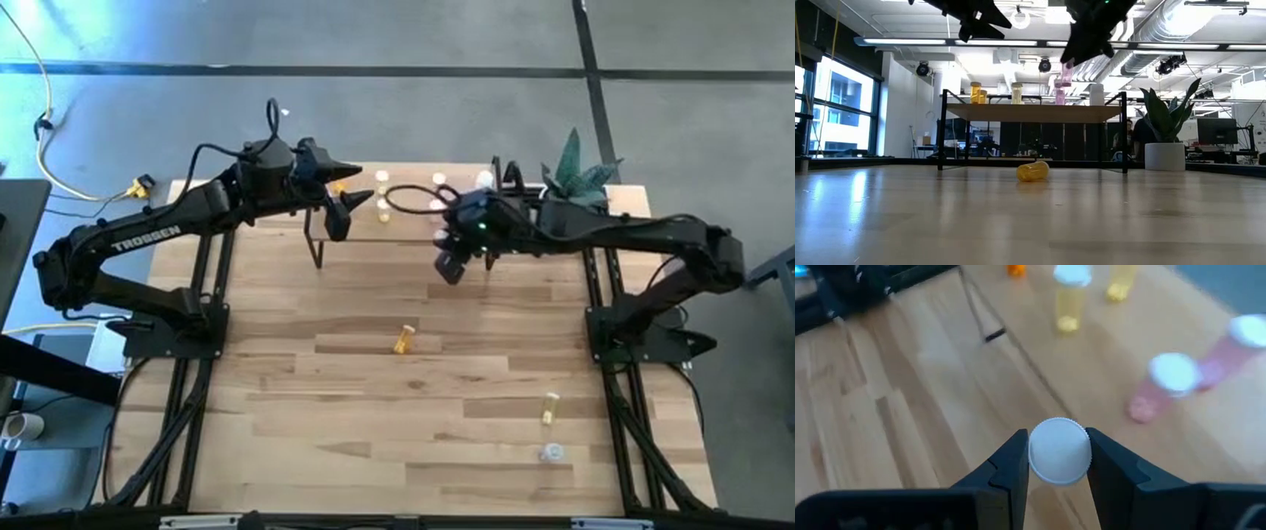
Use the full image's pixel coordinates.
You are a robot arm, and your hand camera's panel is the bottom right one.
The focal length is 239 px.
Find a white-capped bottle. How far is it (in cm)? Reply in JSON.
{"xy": [1060, 451], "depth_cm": 9.3}
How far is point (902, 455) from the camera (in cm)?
33.5
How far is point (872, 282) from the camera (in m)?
0.448
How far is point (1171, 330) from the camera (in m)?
0.224
